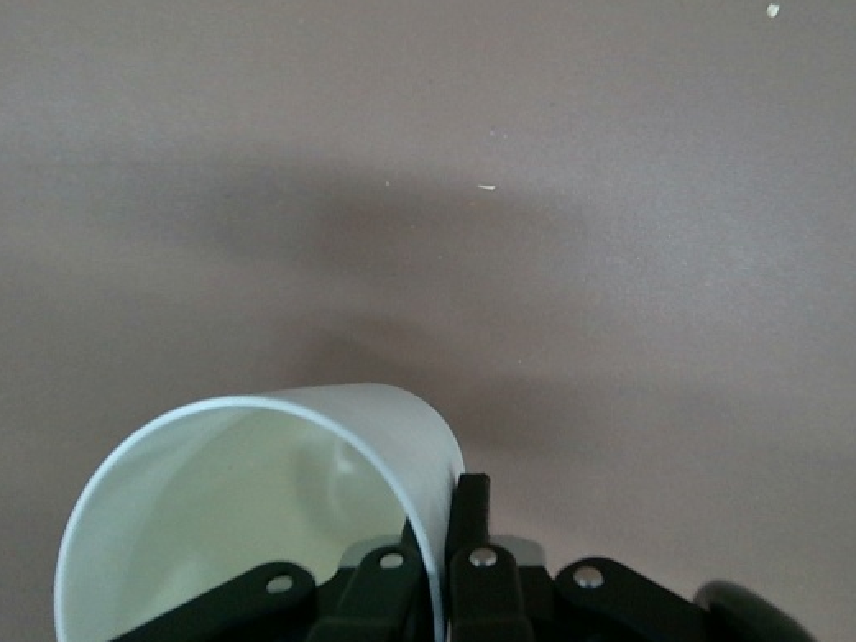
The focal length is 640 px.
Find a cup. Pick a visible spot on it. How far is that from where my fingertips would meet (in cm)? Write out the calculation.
Where the fingertips would meet: pixel (451, 506), depth ≈ 16.4 cm
Cup: pixel (229, 485), depth ≈ 17.0 cm
Ahead = object depth − fingertip depth = 17.0 − 16.4 = 0.6 cm
Right of the fingertips ≈ -6.0 cm
Down from the fingertips ≈ -0.3 cm
Total distance = √(ahead² + right² + down²) = √(0.6² + (-6.0)² + (-0.3)²) = 6.0 cm
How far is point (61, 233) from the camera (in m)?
0.26
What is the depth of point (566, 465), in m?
0.25
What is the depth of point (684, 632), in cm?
9.4
